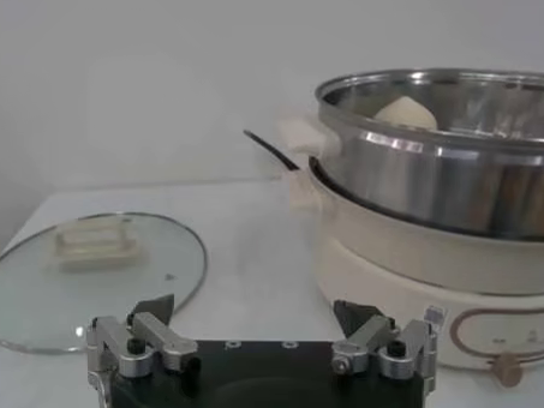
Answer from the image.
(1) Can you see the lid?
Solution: Yes.
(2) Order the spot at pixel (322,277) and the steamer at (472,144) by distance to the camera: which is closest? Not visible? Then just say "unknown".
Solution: The steamer at (472,144).
